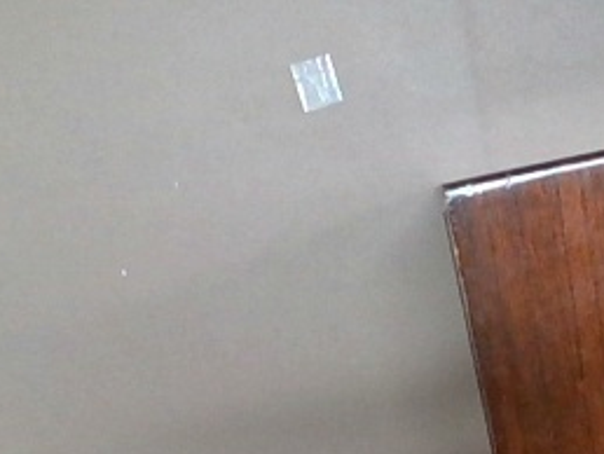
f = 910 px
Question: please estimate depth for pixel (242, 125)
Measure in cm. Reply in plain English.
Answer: Estimated at 55.8 centimeters.

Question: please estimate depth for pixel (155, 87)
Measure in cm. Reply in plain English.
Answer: Estimated at 56.4 centimeters.

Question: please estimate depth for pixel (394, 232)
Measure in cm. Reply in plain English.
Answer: Estimated at 54.9 centimeters.

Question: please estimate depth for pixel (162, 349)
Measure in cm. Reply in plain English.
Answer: Estimated at 57.1 centimeters.

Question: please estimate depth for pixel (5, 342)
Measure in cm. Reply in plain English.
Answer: Estimated at 58.4 centimeters.

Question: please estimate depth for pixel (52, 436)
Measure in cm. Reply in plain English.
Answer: Estimated at 58.3 centimeters.

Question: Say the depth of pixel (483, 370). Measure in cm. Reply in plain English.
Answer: Roughly 34.2 centimeters from the viewpoint.

